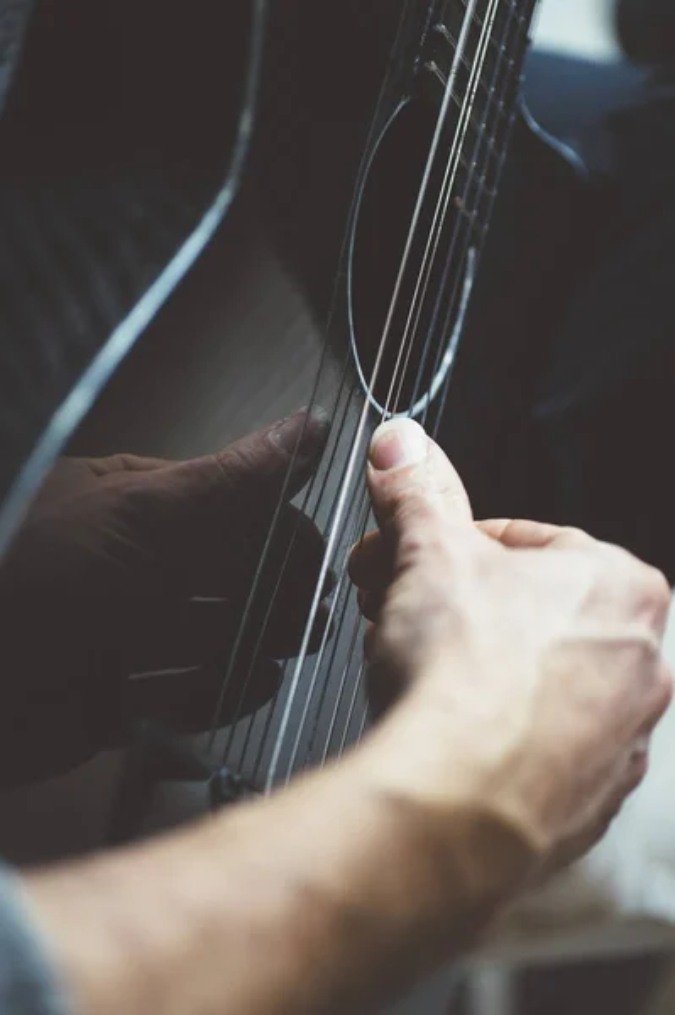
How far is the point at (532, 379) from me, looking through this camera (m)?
0.667 m
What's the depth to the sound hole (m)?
0.534 m
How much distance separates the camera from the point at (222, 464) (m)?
0.436 m
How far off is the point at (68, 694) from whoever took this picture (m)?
0.390 m
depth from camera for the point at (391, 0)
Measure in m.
0.498 m
